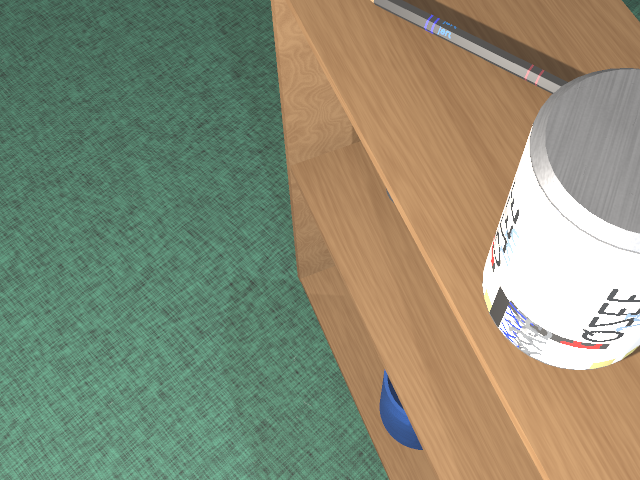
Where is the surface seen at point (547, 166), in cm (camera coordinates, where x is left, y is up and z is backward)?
(-7.3, 2.4, -26.2)

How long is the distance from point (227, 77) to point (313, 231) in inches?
11.50

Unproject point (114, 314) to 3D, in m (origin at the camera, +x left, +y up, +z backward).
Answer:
(0.202, -0.073, -0.801)

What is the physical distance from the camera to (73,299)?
0.810 meters

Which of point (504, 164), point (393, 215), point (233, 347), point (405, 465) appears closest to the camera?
point (504, 164)

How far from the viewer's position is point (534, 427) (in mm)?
331

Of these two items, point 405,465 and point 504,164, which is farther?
point 405,465

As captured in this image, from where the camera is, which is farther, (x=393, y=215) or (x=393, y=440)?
(x=393, y=440)

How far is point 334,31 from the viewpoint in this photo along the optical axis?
17.21 inches

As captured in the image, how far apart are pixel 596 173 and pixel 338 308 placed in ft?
1.786

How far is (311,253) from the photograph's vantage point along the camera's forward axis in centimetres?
77.2

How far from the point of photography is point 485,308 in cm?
35.7

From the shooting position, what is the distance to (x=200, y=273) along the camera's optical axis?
2.695 ft

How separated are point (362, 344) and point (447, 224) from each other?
16.14 inches

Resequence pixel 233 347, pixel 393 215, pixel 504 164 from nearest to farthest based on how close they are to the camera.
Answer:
pixel 504 164
pixel 393 215
pixel 233 347

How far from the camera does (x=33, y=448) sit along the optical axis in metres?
0.739

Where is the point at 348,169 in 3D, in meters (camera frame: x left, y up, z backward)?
(-0.022, 0.055, -0.632)

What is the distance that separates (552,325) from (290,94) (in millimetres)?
304

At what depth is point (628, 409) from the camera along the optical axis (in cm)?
33.4

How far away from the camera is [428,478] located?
0.712 metres

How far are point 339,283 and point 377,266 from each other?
0.217m

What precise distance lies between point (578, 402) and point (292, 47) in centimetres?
29.4

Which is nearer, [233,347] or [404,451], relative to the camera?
[404,451]
